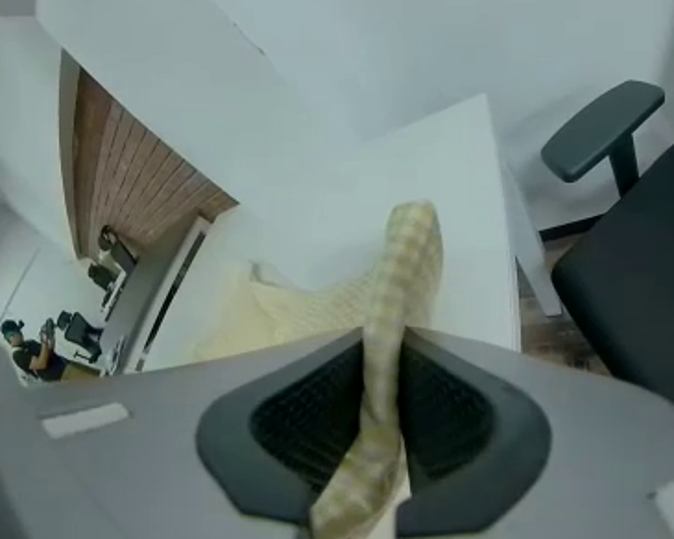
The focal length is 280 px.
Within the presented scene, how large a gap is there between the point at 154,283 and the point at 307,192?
1.028 m

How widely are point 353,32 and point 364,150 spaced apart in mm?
248

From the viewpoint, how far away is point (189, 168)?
3.270 feet

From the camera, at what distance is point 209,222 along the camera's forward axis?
1.325 metres

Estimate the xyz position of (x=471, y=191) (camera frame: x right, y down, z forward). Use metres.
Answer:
(0.132, -0.073, 0.245)

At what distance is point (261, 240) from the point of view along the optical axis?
20.81 inches

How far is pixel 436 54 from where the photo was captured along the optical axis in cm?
40.3

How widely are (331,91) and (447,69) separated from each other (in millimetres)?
245

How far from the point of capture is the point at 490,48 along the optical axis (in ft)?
1.174

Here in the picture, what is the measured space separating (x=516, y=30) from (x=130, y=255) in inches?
107.85

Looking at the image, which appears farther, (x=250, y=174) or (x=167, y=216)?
(x=167, y=216)

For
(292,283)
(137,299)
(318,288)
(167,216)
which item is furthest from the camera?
(167,216)

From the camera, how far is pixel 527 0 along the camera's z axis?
254 millimetres

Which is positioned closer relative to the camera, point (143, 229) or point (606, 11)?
point (606, 11)

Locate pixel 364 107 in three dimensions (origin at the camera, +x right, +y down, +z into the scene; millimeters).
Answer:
(52, -343, 527)

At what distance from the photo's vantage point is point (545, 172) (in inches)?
23.22

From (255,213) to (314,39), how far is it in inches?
15.41

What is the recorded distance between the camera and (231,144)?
20.81 inches

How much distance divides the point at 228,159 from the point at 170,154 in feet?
1.866

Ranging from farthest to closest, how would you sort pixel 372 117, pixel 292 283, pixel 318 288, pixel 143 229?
pixel 143 229, pixel 372 117, pixel 292 283, pixel 318 288

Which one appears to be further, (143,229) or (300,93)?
(143,229)

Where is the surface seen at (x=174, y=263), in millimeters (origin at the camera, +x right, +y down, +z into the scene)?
(-706, 0, 1182)

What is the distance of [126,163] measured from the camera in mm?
1093
